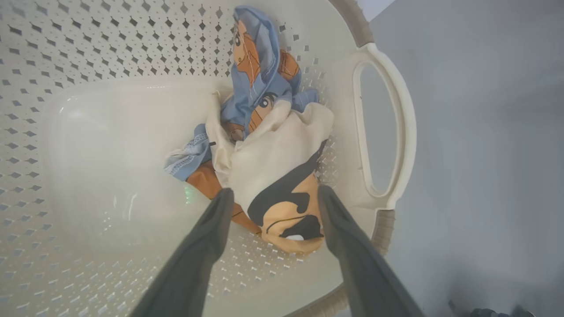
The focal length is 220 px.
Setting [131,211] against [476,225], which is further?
[476,225]

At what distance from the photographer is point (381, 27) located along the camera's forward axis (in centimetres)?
35.3

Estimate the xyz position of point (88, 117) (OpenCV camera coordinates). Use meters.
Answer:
(-0.201, -0.057, 0.216)

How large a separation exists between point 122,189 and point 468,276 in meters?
0.598

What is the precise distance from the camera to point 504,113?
0.469 meters

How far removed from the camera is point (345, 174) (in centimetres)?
17.9

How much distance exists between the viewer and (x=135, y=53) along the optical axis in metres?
0.181

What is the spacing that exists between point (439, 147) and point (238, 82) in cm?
39.3

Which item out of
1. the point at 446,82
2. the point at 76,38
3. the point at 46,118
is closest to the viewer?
the point at 76,38

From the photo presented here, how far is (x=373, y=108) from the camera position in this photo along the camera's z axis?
350 mm

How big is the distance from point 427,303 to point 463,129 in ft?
1.118

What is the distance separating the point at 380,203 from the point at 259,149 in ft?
0.306

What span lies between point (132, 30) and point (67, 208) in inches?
7.27

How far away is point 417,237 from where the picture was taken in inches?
14.66

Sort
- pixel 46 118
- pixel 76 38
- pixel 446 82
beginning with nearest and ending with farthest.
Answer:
pixel 76 38 → pixel 46 118 → pixel 446 82

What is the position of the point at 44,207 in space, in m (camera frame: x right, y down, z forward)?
(-0.222, 0.033, 0.192)

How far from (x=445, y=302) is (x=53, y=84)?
63.6 cm

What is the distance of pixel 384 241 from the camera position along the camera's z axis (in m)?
0.148

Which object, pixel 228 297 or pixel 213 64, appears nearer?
pixel 228 297

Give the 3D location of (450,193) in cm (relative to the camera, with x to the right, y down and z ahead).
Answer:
(32.0, 4.0, 40.2)

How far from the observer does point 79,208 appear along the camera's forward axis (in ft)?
0.706

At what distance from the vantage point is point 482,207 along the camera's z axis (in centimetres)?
43.1

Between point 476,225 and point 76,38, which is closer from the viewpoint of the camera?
point 76,38
